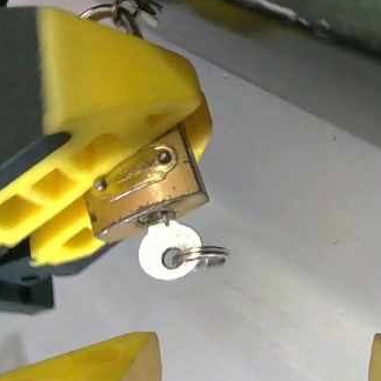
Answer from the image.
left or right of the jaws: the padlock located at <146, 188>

Left

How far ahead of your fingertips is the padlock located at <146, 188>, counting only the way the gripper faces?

3 cm

